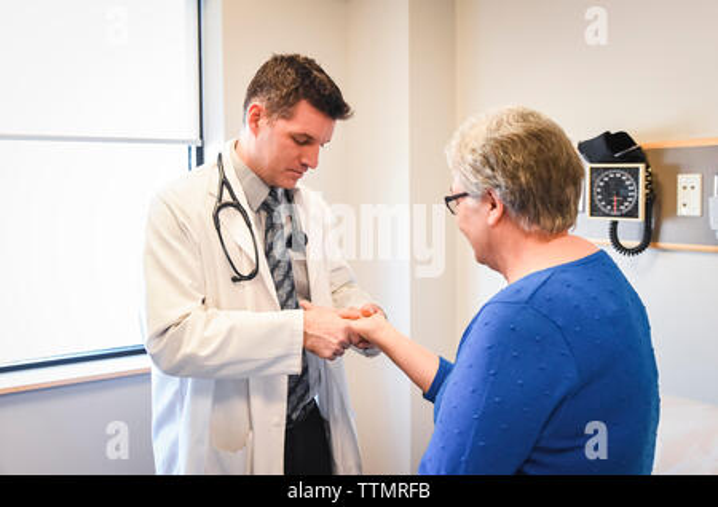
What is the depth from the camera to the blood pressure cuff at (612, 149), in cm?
172.7
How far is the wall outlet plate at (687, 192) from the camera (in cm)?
161.8
